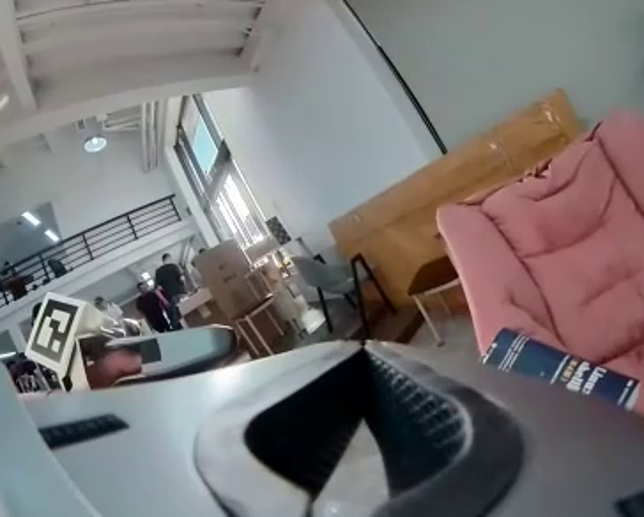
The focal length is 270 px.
> what depth is pixel (321, 123) at
[metres] Reply in plain English.
By my estimate, pixel (321, 123) is 1.96 metres from the camera.
> what depth is pixel (556, 374) at
[metres] Reply in plain English.
By my estimate, pixel (556, 374) is 0.29 metres from the camera.
> what depth is pixel (386, 50) at
[metres] Reply in plain English.
By my estimate, pixel (386, 50) is 1.45 metres from the camera.
> what depth is pixel (395, 280) at
[metres] Reply in plain English.
By my estimate, pixel (395, 280) is 2.02 metres from the camera.
> what depth is pixel (425, 264) at
[metres] Reply in plain English.
By my estimate, pixel (425, 264) is 1.68 metres from the camera.
> what depth is pixel (434, 234) at
[metres] Reply in plain English.
By my estimate, pixel (434, 234) is 1.60 metres from the camera.
> Pixel (586, 192) is how far from the camera (metres)? Reply in plain English.
Pixel (586, 192) is at a depth of 0.42 metres.
> How far from pixel (556, 374) is pixel (386, 50) (metres)? Reply in plain English.
The segment joining pixel (386, 50) and pixel (556, 374) has a length of 1.98 metres.
